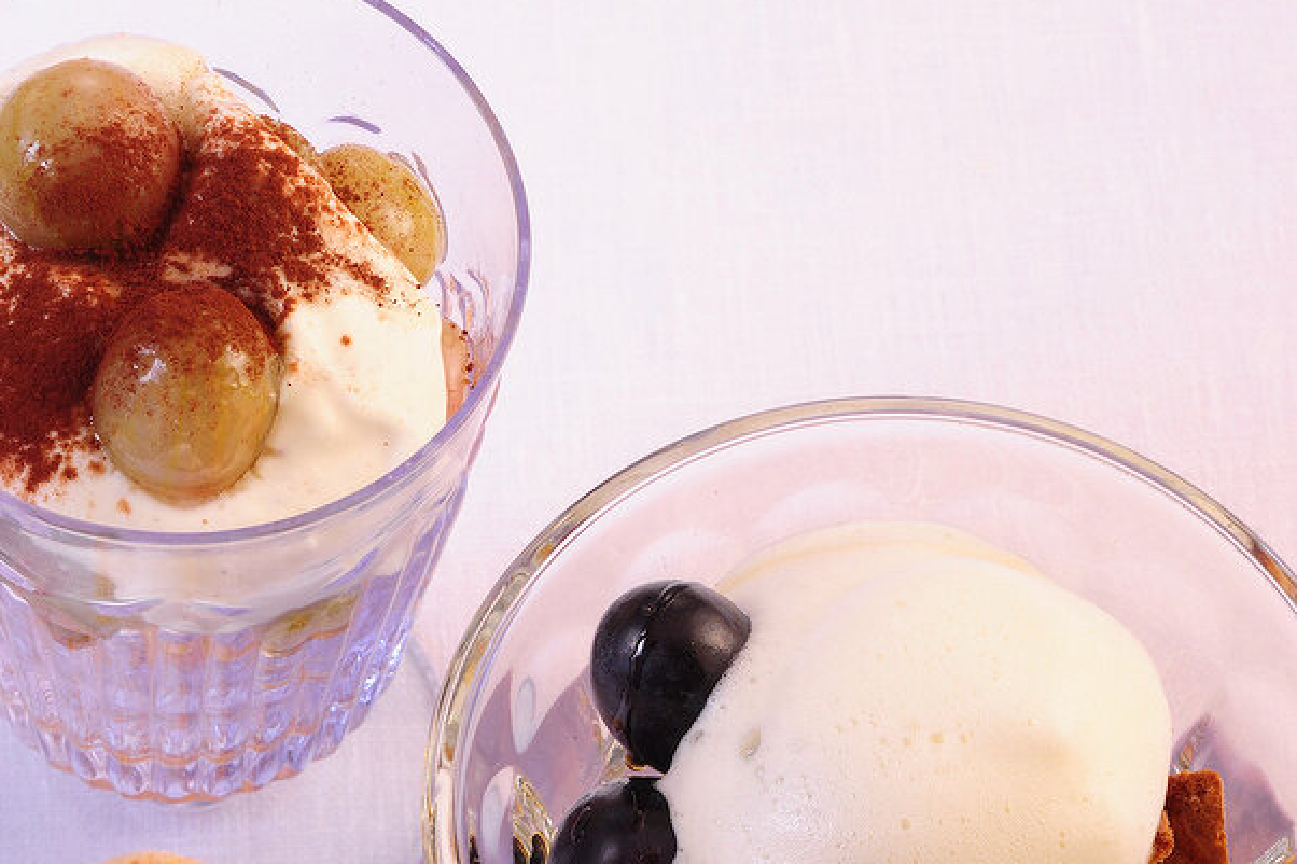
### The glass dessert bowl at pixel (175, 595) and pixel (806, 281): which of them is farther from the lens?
pixel (806, 281)

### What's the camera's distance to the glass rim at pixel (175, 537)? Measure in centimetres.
42.2 cm

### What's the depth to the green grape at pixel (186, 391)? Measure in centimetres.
42.2 cm

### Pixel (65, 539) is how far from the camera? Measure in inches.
16.7 in

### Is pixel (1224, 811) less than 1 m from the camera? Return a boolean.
true

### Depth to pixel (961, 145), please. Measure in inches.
21.6 in

